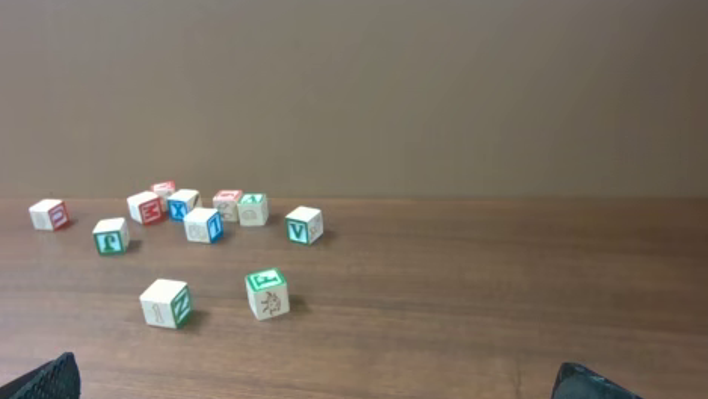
I need the depth offset of point (411, 21) relative to point (284, 309), please. (in millimeters) Roughly is fine. -> 136 millimetres
i need the depth for point (212, 61)
(in millimeters) Roughly is fine. -> 595 millimetres
distance camera point (192, 46)
(in millimeters) Roughly is fine. -> 589 millimetres
Let me know the depth of point (5, 328). (in millimeters) Roughly is fine. -> 414 millimetres
